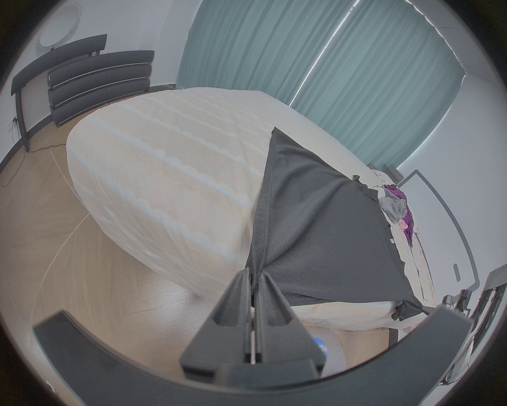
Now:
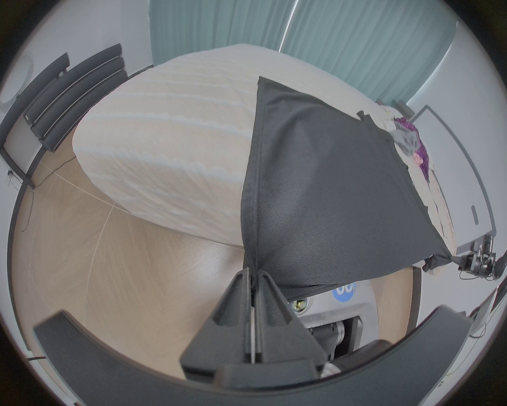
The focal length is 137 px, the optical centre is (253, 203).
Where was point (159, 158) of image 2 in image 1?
[141, 202]
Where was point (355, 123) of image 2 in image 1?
[349, 193]
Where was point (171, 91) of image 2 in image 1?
[176, 125]
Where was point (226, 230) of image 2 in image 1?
[197, 285]
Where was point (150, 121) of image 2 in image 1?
[144, 155]
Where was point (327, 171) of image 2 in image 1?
[316, 253]
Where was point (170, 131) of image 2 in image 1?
[160, 174]
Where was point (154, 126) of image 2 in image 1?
[146, 162]
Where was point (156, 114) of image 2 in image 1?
[152, 148]
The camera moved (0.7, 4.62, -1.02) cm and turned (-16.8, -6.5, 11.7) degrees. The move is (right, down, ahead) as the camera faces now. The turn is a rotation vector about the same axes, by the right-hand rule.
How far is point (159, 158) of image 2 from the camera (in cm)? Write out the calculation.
Match in image 1: (141, 202)
Lens distortion: too large to triangulate
Depth ≈ 17.0 cm
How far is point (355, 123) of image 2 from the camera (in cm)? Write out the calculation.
Match in image 1: (349, 193)
Lens distortion: too large to triangulate
Depth ≈ 30.8 cm
